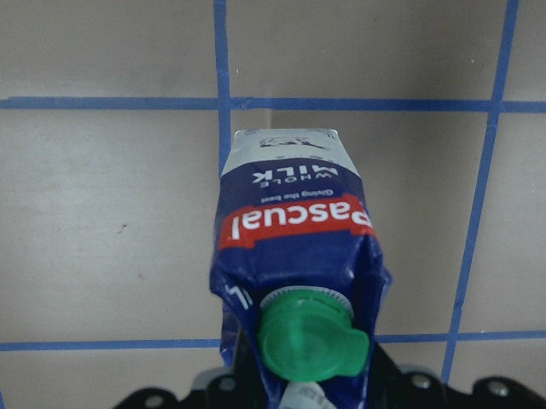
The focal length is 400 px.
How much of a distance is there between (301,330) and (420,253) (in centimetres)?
30.7

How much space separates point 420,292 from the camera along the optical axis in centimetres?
40.5

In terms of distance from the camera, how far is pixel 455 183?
14.58 inches

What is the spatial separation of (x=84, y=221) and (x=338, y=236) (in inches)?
11.98

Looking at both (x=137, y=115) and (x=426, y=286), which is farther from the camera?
(x=426, y=286)

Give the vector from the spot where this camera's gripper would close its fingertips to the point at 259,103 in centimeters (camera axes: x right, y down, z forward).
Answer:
(-2.5, -14.4, 17.8)

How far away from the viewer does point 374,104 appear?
0.34 m

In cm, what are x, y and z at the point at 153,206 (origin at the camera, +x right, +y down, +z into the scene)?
(-11.0, 0.2, 36.2)

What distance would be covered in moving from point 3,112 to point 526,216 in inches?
19.01

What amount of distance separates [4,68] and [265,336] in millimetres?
330

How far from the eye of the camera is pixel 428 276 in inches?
15.75

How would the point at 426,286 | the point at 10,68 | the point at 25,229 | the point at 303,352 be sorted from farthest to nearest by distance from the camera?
the point at 426,286 → the point at 25,229 → the point at 10,68 → the point at 303,352

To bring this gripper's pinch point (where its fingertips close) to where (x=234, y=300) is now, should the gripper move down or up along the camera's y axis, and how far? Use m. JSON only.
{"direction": "up", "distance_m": 0.028}

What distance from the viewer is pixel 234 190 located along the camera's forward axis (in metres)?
0.16

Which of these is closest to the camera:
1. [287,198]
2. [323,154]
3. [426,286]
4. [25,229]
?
[287,198]

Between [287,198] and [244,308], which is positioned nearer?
[244,308]

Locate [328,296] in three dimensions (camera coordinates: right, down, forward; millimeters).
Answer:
(17, 28, 121)

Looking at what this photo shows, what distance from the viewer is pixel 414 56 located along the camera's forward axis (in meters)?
0.33

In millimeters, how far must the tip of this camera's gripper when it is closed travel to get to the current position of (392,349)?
305

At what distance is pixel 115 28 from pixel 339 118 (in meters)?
0.20

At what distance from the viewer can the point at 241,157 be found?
195 millimetres

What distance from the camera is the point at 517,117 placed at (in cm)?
35.4

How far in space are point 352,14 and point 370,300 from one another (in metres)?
0.27

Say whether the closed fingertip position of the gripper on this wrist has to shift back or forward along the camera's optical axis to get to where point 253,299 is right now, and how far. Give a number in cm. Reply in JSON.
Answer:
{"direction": "back", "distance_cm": 3.4}

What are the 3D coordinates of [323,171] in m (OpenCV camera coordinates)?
(0.020, -0.013, 0.163)

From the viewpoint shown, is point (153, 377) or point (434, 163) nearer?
point (434, 163)

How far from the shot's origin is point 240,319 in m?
0.12
